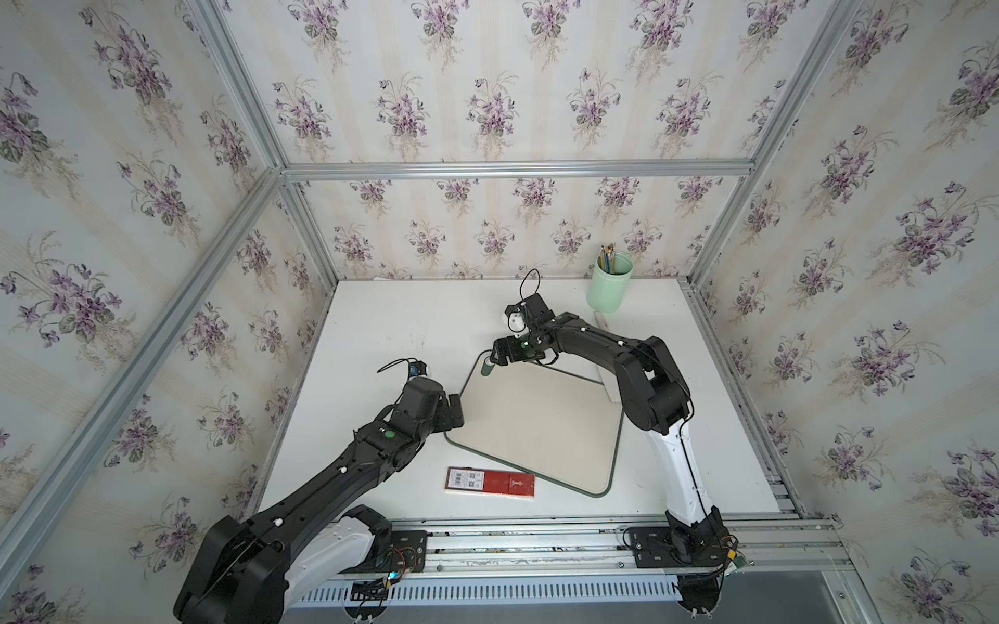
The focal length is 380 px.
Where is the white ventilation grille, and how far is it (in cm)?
(402, 589), 71.0 cm
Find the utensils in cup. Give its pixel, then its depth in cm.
(607, 254), 105.0 cm
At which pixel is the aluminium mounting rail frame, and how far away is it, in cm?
(469, 547), 76.1 cm
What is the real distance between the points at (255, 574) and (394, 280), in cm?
95.2
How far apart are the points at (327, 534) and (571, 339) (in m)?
0.512
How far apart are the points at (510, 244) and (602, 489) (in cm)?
72.5
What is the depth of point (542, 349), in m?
0.873
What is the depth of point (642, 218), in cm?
112.2
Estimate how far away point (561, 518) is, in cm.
80.6
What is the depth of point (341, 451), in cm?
55.4
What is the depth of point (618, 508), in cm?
80.4
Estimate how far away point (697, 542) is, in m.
0.643
